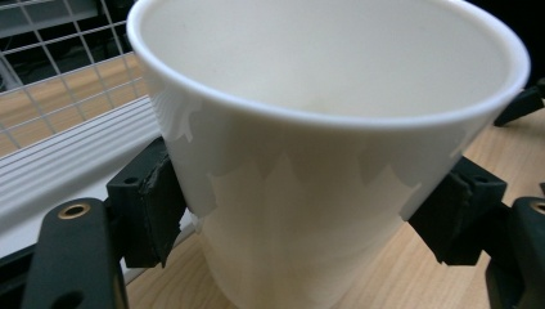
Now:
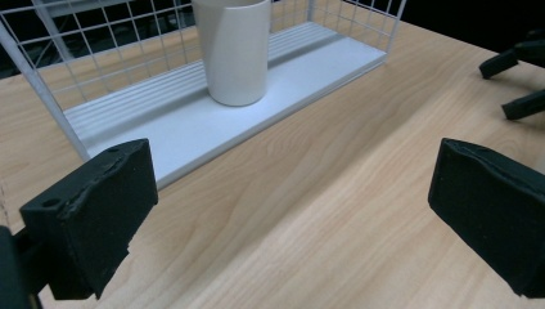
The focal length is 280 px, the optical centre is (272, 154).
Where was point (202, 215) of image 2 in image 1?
out of view
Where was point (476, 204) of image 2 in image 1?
on the gripper
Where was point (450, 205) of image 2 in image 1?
on the gripper
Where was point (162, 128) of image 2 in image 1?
out of view
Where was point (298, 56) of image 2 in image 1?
hidden
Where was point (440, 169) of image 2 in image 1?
on the gripper
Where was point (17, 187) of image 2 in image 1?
out of view
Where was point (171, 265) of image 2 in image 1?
out of view
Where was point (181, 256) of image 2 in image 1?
out of view
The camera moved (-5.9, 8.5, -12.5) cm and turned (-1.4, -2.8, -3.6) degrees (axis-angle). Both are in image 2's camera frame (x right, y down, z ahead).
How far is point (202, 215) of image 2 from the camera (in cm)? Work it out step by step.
Match in image 1: out of view, so can't triangulate
Estimated depth ≈ 22.5 cm
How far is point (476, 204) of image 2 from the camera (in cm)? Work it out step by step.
Match in image 1: it moves with the camera, so can't triangulate
Estimated depth ≈ 7.0 cm
